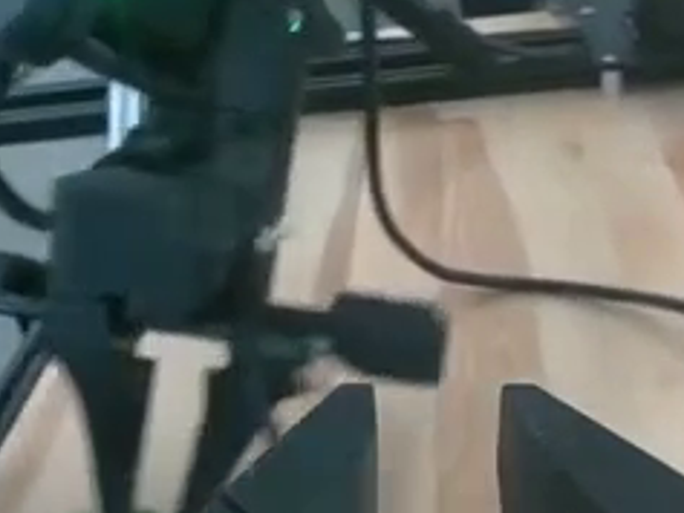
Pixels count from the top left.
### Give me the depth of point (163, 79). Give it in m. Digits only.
0.32

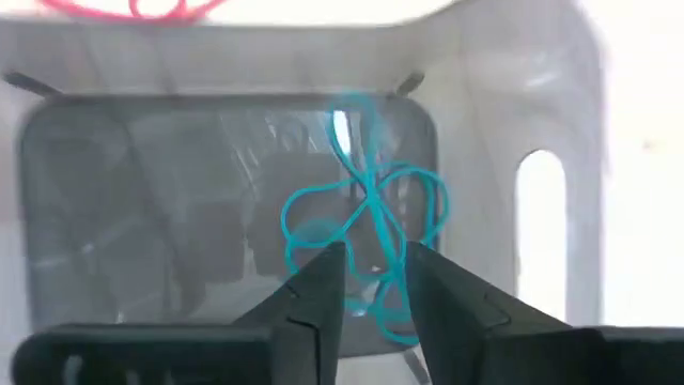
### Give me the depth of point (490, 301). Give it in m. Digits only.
0.07

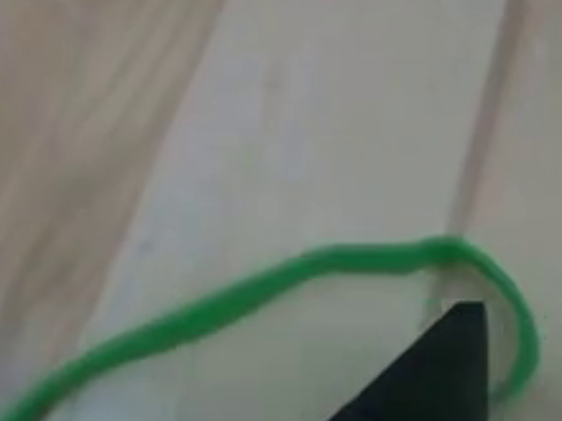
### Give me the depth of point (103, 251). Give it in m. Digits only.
0.12

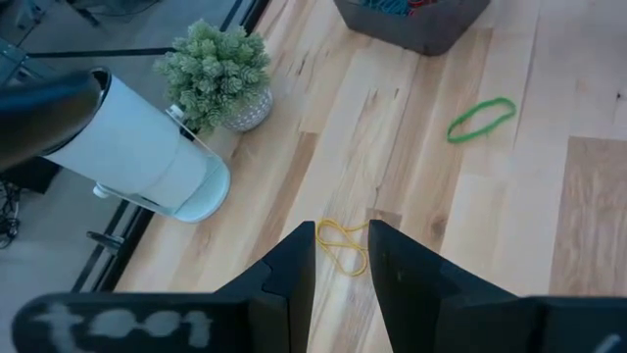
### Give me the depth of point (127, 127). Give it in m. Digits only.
0.31

